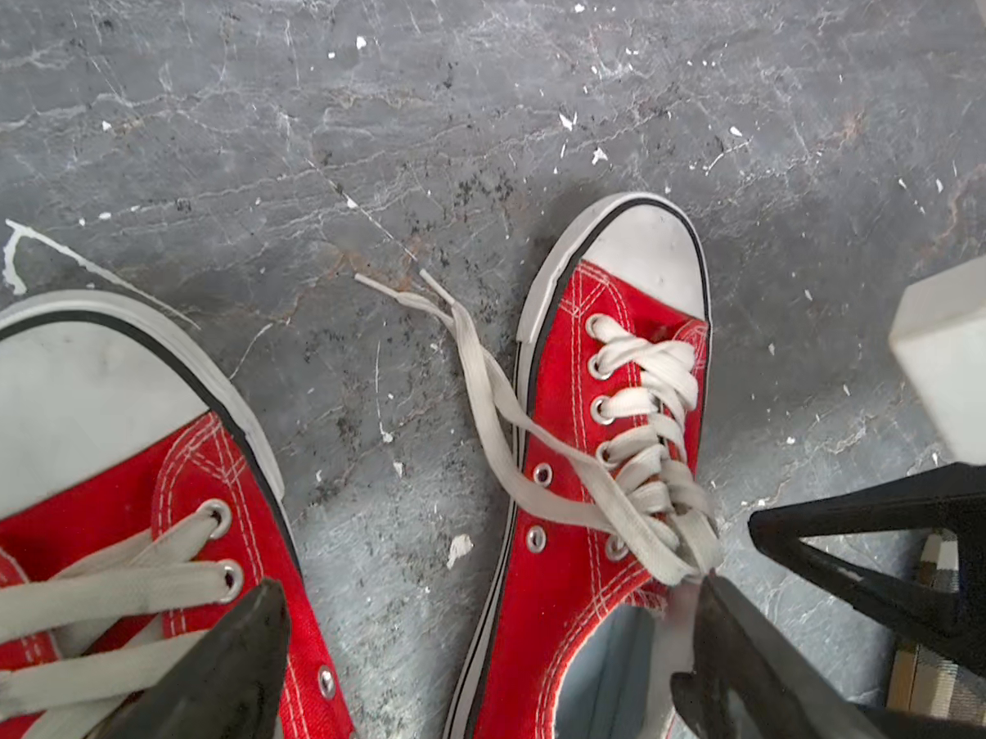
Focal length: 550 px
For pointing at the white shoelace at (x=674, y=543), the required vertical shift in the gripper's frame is down.
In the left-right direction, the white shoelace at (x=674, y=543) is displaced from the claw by 2 inches right.
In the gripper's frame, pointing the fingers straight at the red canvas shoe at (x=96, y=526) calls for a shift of 4 inches left and 1 inch down.
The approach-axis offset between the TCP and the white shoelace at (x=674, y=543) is 2 inches.
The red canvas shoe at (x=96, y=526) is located 5 inches from the end effector's fingertips.
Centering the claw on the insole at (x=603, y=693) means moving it 1 inch right and 4 inches down.
